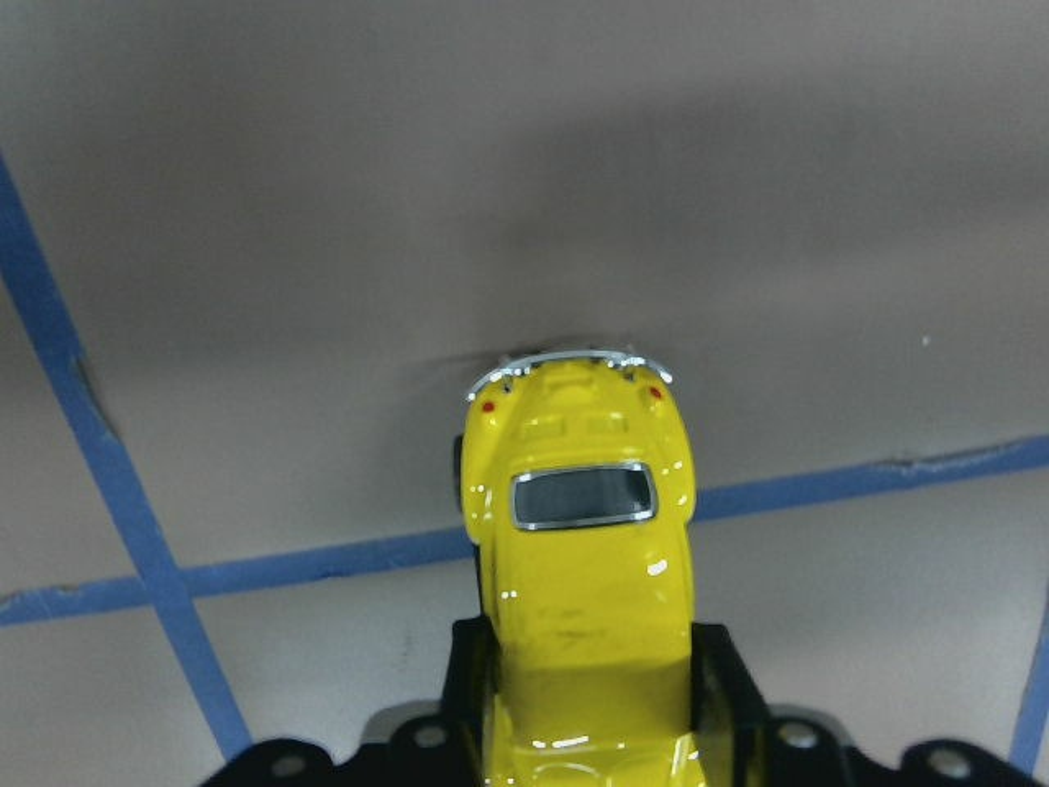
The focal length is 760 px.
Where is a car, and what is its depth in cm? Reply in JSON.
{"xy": [577, 476], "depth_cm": 13.9}
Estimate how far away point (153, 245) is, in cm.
15.6
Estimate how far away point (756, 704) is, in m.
0.118
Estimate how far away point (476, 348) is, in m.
0.171
